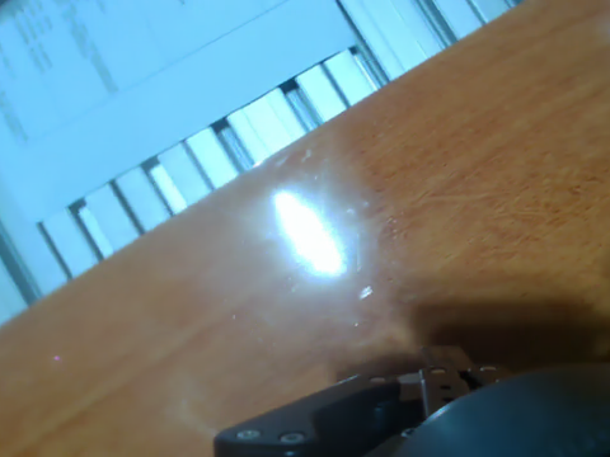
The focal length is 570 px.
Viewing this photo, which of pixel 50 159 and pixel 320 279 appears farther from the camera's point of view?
pixel 50 159

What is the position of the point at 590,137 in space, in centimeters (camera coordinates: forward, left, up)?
(31.1, -15.9, 5.1)

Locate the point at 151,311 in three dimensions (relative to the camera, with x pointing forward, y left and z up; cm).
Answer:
(32.4, 8.4, -4.6)

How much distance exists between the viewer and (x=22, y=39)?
34.5cm

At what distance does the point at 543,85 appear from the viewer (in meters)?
0.32

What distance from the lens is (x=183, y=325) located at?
322 mm

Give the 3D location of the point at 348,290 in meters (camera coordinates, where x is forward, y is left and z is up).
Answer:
(0.315, -0.024, -0.034)

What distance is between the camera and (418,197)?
316mm

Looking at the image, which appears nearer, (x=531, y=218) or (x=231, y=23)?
(x=531, y=218)

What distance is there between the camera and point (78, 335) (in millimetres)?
327

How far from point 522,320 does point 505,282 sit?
0.074 ft

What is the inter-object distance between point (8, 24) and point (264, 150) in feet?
0.55

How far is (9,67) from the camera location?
344mm

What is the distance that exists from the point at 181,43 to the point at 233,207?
0.10 meters

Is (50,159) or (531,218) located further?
(50,159)

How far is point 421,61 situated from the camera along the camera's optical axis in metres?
0.33

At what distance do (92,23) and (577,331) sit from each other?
323 mm

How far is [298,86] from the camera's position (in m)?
0.33

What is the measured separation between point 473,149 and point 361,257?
3.43 inches

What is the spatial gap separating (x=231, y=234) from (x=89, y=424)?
5.06 inches

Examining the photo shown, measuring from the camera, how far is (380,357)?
31.1cm
